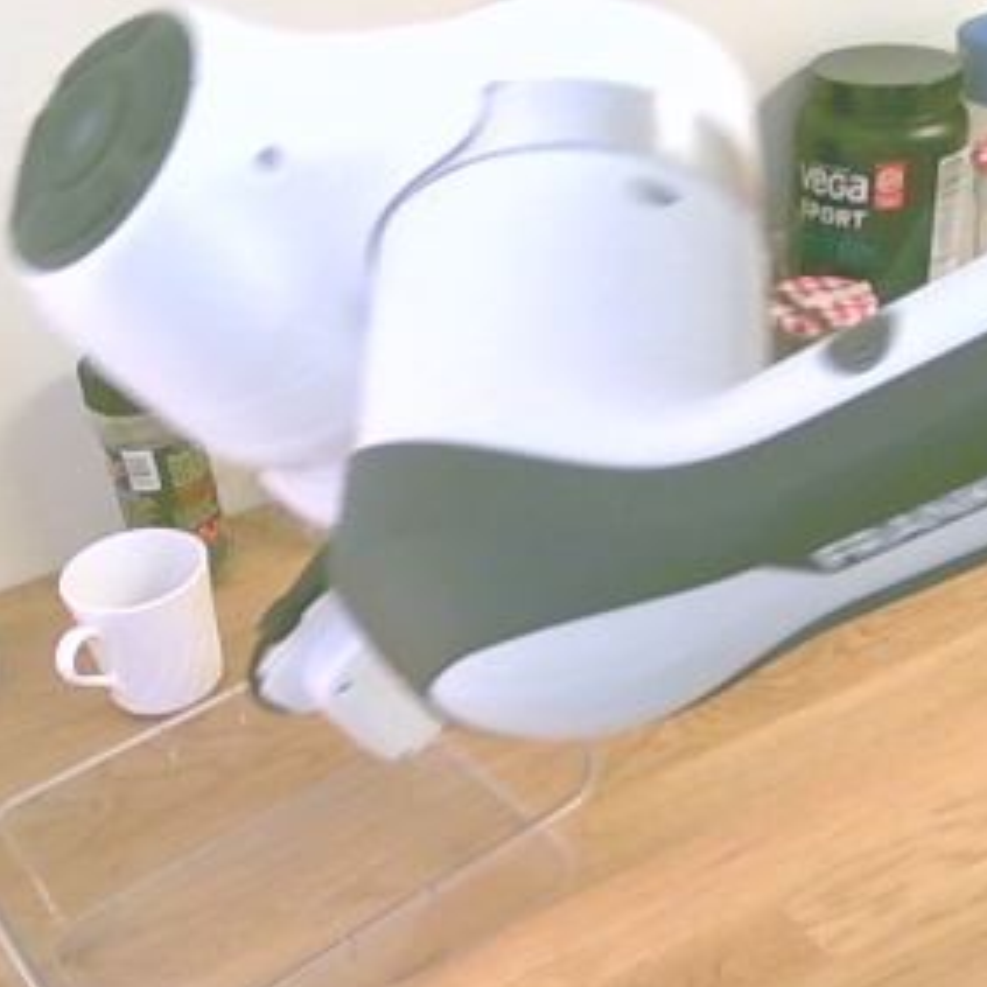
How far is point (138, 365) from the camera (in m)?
0.340
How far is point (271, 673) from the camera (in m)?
0.478
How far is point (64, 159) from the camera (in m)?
0.330
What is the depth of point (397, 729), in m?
0.519
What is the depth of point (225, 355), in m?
0.340
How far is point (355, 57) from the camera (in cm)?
32.9
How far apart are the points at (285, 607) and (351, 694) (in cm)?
4.4
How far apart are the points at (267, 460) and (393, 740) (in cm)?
16.9
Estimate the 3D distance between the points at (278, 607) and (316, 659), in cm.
2.2
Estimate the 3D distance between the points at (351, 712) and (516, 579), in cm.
23.2
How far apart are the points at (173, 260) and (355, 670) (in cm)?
19.4
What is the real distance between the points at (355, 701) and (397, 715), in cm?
2.6
